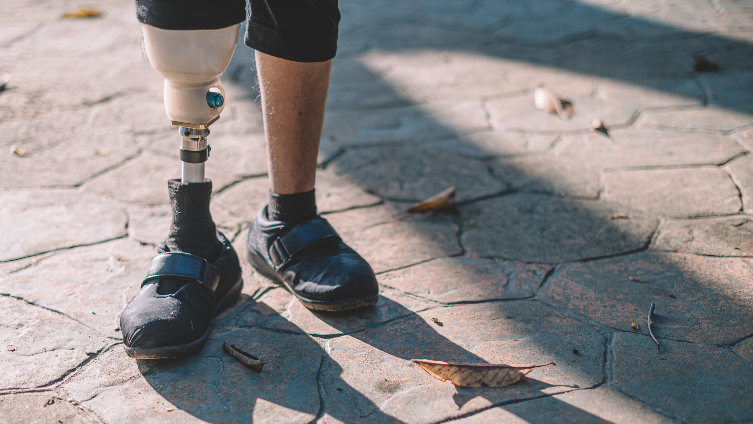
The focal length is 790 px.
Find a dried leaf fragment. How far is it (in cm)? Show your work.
Location: (477, 373)
Edge pixels: (412, 360), (554, 363)
Size in the image = √((554 - 412)² + (363 - 360)²) = 142 px
Actual size ≈ 16.0 cm
Distance from the camera = focal length × actual size / size in the image = 790 × 16.0 / 142 = 89.0 cm
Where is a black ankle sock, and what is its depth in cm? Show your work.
Location: (192, 219)
Edge pixels: (179, 179), (200, 255)
Size in the image = √((200 - 179)² + (255 - 179)²) = 79 px
Actual size ≈ 9.9 cm
Distance from the camera = focal length × actual size / size in the image = 790 × 9.9 / 79 = 99.0 cm
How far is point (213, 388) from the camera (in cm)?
88.9
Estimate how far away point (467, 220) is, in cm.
125.6
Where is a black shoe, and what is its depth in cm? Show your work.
Location: (312, 263)
Edge pixels: (250, 228), (377, 298)
Size in the image = √((377 - 250)² + (298 - 228)²) = 145 px
Actual size ≈ 19.1 cm
Distance from the camera = focal length × actual size / size in the image = 790 × 19.1 / 145 = 104.1 cm
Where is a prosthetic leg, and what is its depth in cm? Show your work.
Location: (193, 230)
Edge pixels: (175, 355), (197, 32)
Size in the image = √((197 - 175)² + (355 - 32)²) = 324 px
Actual size ≈ 38.6 cm
Distance from the camera = focal length × actual size / size in the image = 790 × 38.6 / 324 = 94.1 cm
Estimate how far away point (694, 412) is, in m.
0.834
